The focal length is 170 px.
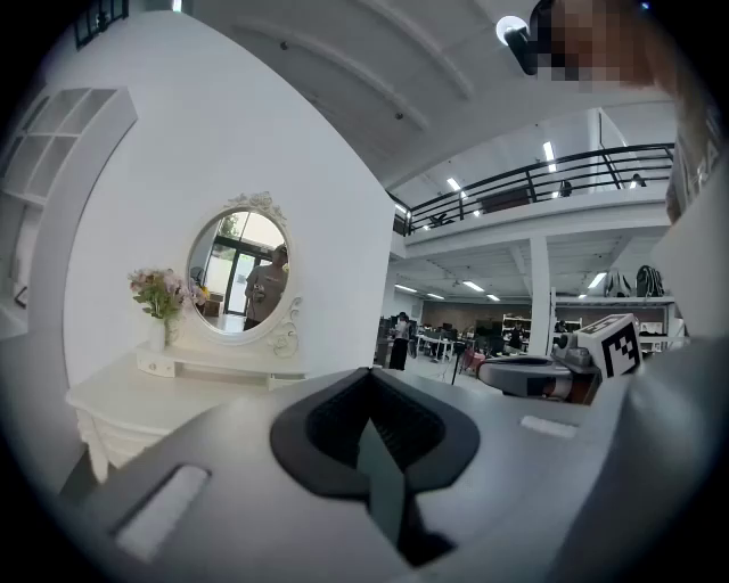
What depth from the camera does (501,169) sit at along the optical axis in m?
3.166

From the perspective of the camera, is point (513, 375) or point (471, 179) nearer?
point (513, 375)

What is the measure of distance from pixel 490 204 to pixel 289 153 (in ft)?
10.608

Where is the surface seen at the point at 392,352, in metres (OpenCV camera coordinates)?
(0.538, 1.412, 3.652)

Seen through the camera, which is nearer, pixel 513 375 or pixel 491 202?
pixel 513 375

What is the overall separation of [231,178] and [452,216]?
3.264 meters

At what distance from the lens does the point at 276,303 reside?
766mm

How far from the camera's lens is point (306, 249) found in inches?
33.61

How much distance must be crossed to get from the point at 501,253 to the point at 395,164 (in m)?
3.574

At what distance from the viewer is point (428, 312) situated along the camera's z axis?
5.332 meters

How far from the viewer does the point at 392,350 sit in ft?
12.033

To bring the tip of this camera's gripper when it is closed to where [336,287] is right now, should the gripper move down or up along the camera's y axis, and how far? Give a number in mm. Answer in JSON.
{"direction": "up", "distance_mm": 60}

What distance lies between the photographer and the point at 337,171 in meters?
0.972

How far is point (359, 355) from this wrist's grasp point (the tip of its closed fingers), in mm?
1045

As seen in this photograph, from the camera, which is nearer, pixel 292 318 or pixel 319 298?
pixel 292 318

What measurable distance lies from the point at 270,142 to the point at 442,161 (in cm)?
442.8

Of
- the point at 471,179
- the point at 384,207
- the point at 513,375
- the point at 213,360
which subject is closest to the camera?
the point at 513,375

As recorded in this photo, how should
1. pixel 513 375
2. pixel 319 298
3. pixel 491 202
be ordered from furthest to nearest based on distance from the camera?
pixel 491 202, pixel 319 298, pixel 513 375

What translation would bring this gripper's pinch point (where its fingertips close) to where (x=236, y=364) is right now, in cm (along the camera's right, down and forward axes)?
(-52.4, 24.7, 43.7)

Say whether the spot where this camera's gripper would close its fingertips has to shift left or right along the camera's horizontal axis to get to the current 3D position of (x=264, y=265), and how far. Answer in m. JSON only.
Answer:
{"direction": "left", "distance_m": 0.500}

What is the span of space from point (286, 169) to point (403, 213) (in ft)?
11.289

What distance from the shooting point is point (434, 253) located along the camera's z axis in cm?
310.3

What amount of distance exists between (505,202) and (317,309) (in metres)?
3.402

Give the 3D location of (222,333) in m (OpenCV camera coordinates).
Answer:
(-0.631, 0.193, 0.607)

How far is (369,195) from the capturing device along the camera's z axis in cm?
114.5

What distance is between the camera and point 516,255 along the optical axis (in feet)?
8.140

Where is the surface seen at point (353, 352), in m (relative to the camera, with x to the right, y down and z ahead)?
(-0.091, 0.405, 1.051)
